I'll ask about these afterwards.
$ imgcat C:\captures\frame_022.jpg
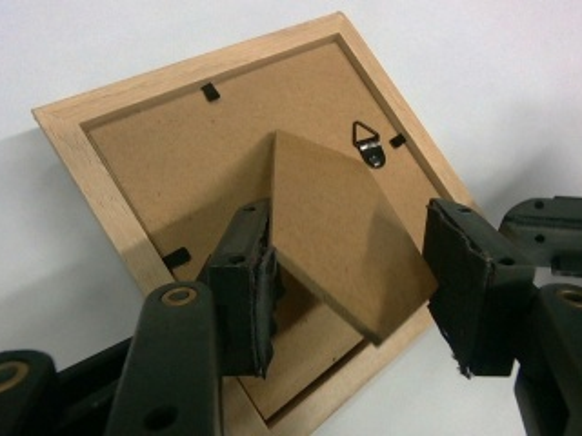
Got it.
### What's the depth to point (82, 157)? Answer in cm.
11.6 cm

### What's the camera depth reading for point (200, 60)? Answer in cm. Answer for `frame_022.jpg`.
13.6 cm

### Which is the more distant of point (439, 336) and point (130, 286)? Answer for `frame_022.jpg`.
point (439, 336)

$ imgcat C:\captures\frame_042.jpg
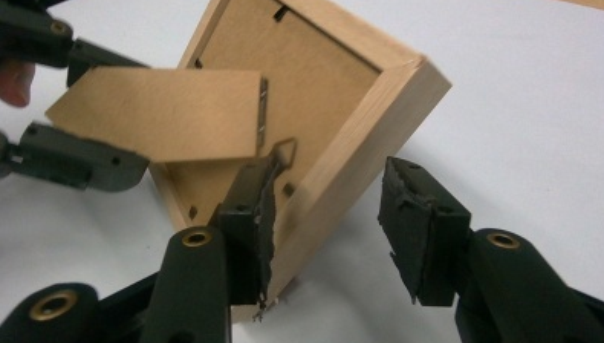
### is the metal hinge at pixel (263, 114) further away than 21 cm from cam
no

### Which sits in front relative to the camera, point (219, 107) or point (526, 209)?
point (219, 107)

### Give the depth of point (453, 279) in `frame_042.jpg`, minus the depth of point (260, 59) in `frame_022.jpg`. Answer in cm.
-6.9 cm

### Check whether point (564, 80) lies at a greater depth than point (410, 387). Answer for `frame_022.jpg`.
yes

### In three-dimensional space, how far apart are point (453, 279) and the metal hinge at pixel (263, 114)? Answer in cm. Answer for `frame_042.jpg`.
9.3 cm

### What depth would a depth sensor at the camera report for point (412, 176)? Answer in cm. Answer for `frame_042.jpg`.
8.7 cm

